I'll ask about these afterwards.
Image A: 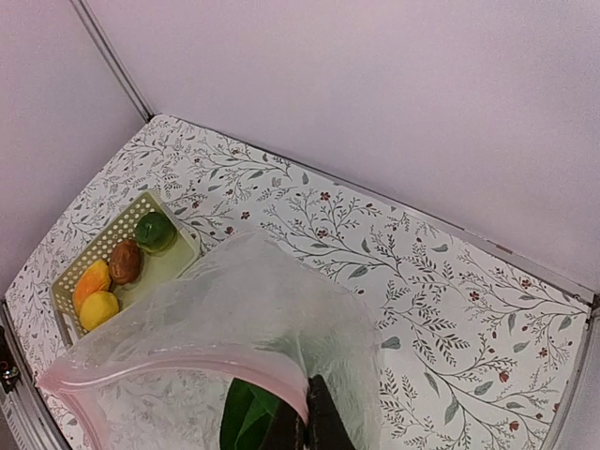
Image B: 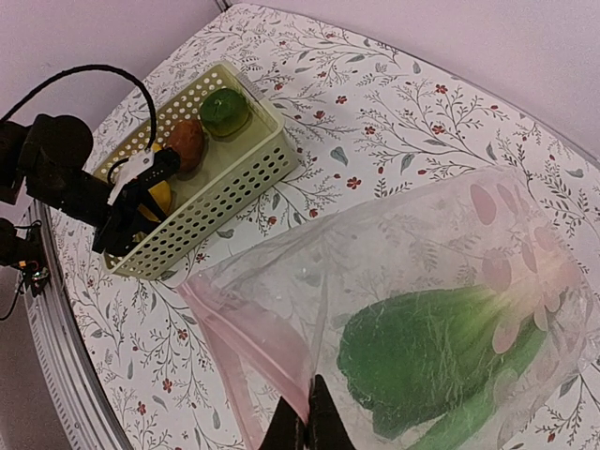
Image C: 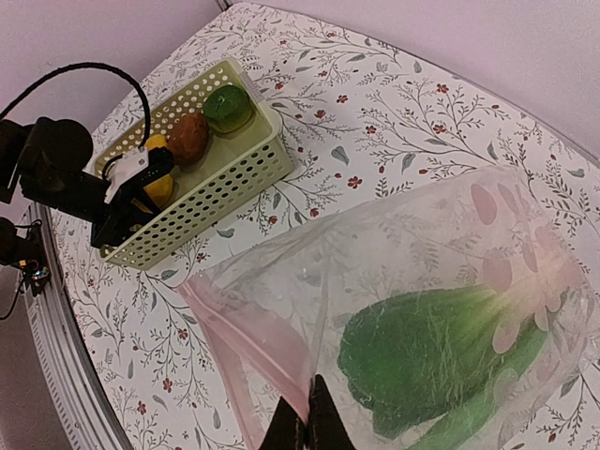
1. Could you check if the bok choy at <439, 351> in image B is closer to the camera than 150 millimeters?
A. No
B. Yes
A. No
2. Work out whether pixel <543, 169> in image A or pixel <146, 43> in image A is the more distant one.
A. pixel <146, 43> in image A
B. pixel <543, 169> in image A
A. pixel <146, 43> in image A
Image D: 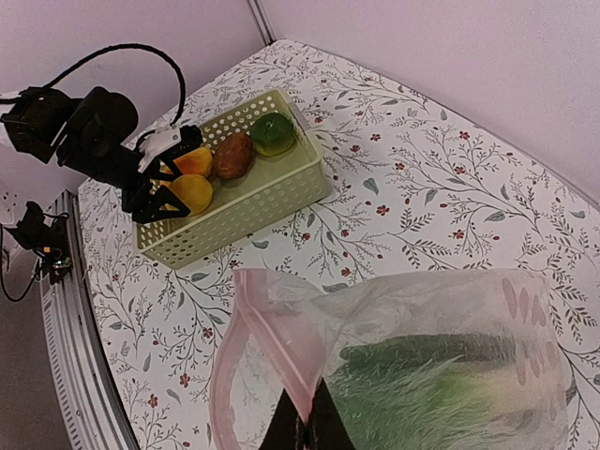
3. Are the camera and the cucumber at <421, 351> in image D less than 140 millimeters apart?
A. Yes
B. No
B. No
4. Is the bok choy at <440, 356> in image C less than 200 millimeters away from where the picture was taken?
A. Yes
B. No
B. No
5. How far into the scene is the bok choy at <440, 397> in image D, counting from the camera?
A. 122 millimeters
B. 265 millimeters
B. 265 millimeters
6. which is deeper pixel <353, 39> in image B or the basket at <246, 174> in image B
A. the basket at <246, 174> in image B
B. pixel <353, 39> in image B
B. pixel <353, 39> in image B
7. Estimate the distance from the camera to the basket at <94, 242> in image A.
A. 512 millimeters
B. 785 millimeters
A. 512 millimeters
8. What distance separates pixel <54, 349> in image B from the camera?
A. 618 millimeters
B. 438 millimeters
B. 438 millimeters
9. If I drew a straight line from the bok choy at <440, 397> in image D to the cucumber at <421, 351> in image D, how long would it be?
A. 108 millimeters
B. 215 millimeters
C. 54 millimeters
C. 54 millimeters
